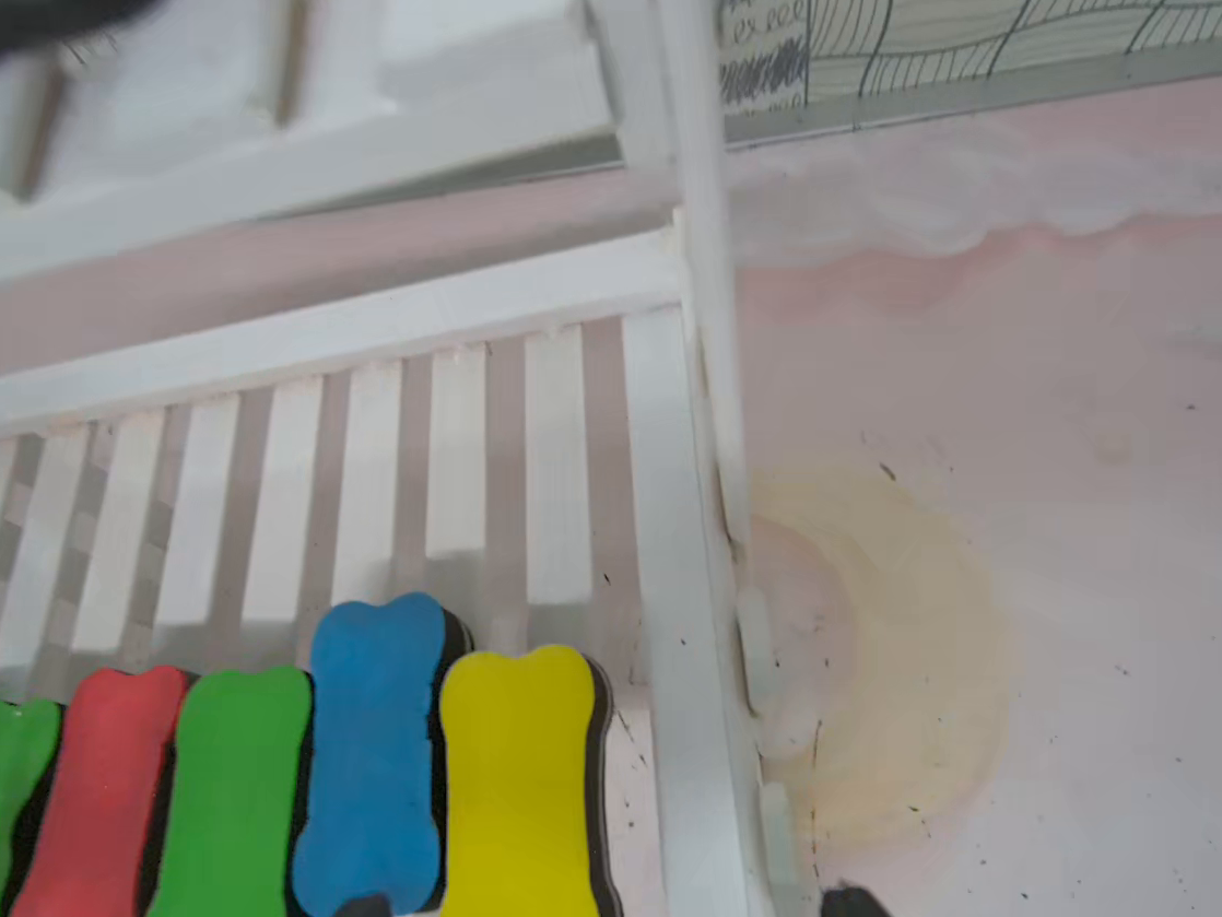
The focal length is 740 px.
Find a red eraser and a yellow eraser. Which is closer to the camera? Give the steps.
Red eraser: at (78, 902), depth ≈ 18.4 cm
Yellow eraser: at (530, 916), depth ≈ 16.1 cm
Depths: 16.1 < 18.4
Answer: yellow eraser
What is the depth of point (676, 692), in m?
0.187
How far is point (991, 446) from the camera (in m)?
0.325
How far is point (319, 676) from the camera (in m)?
0.193
